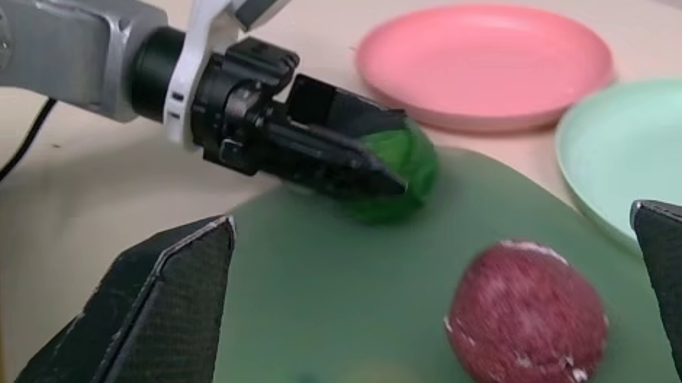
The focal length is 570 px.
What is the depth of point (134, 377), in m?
0.063
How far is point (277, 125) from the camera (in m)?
0.273
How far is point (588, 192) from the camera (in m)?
0.327
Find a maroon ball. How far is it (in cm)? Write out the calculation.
Position in the image: (527, 324)
Endpoints: (458, 289), (599, 359)
Size in pixels = √((599 − 458)² + (359 − 289)²) = 157 px
True size ≈ 5.8 cm
Distance = focal length × true size / size in pixels = 570 × 5.8 / 157 = 21.1 cm
